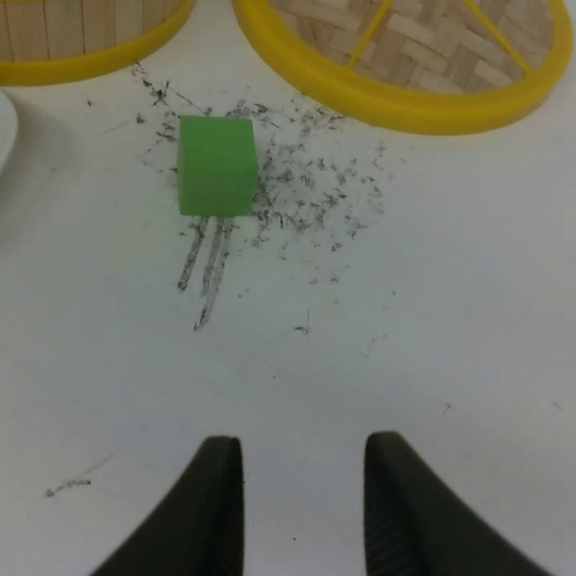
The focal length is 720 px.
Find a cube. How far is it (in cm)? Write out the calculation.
Position in the image: (219, 165)
Opposite edges: (218, 118), (218, 216)
Size in the image = 216 - 118 = 98 px
Physical size ~ 4.7 cm
Depth = focal length * physical size / size in the image = 720 * 4.7 / 98 = 34.5 cm
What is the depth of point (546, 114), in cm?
44.4
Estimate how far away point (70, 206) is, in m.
0.347
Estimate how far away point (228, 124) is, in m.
0.345
